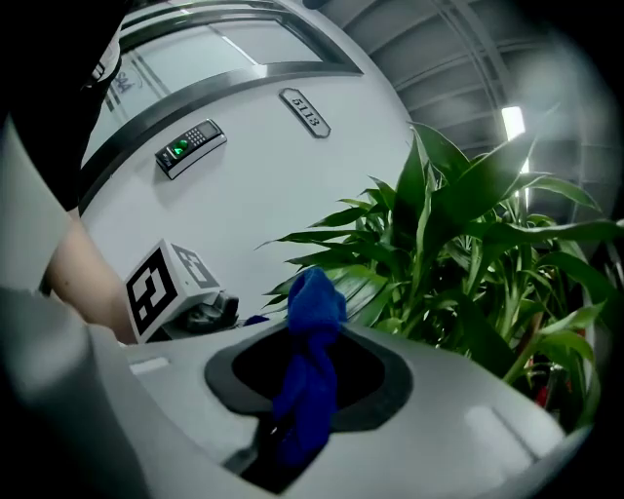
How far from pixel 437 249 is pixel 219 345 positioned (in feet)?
0.838

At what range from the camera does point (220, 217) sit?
341mm

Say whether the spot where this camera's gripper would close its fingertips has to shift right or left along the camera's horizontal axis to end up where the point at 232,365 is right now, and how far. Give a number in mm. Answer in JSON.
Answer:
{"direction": "left", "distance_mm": 29}

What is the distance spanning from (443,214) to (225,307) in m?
0.262

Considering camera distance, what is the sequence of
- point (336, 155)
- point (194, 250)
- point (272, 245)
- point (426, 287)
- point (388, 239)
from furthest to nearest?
1. point (336, 155)
2. point (272, 245)
3. point (194, 250)
4. point (388, 239)
5. point (426, 287)

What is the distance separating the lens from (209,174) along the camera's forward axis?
0.317 m

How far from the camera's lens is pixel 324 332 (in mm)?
84

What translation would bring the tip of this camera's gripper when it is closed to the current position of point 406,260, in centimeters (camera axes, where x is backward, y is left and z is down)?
(-9.9, -15.1, -3.5)

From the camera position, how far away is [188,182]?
0.291 m

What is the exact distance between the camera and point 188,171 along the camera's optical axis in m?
0.287

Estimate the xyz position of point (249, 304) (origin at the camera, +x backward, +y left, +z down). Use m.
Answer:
(-0.386, 0.184, 0.159)

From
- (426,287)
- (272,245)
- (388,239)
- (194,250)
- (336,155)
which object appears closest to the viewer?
(426,287)

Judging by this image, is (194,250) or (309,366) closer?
(309,366)

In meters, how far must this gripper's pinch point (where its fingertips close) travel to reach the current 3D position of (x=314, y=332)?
0.025

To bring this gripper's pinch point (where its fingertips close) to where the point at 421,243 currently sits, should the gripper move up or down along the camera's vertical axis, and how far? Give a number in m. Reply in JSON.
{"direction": "up", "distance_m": 0.062}

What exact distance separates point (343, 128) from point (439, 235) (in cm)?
67.4

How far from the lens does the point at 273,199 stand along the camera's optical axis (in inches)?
16.36

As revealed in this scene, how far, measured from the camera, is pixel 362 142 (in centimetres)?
62.8

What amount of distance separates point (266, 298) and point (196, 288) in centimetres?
34.7

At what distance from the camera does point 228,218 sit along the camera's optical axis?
1.156 feet

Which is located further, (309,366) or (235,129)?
(235,129)

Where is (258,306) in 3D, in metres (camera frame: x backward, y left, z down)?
(-0.402, 0.160, 0.169)

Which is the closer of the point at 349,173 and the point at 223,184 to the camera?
the point at 223,184

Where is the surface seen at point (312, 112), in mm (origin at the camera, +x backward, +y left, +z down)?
(-470, 3, -556)

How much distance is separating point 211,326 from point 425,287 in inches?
10.17

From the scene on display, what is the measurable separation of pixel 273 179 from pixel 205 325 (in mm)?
419

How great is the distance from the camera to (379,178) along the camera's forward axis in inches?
27.57
